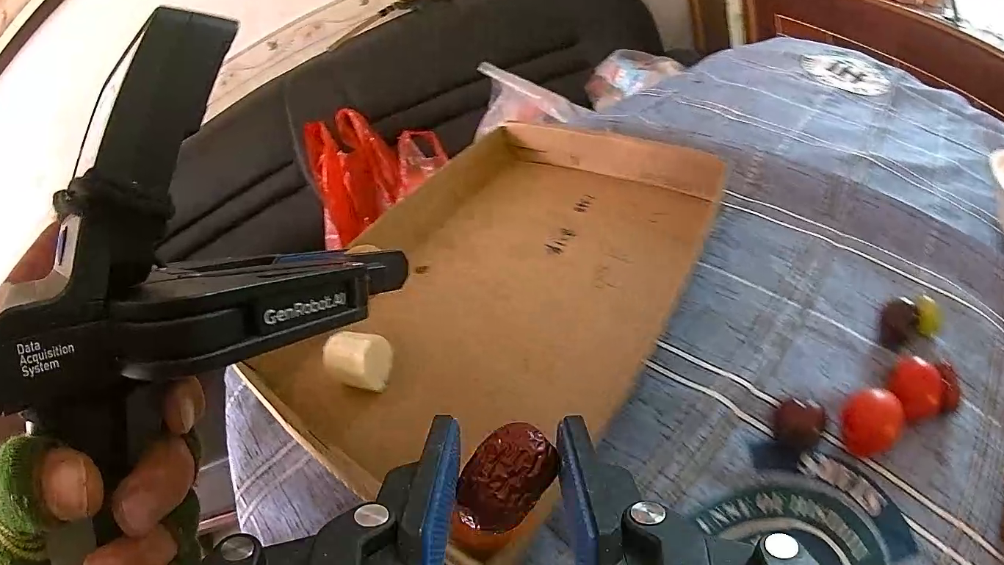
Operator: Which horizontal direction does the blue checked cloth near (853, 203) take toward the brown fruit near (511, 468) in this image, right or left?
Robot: Left.
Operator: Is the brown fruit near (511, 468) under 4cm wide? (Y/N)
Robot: Y.
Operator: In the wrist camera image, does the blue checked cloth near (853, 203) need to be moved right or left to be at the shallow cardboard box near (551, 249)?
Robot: Left.
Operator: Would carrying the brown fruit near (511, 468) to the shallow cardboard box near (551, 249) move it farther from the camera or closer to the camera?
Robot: Farther.
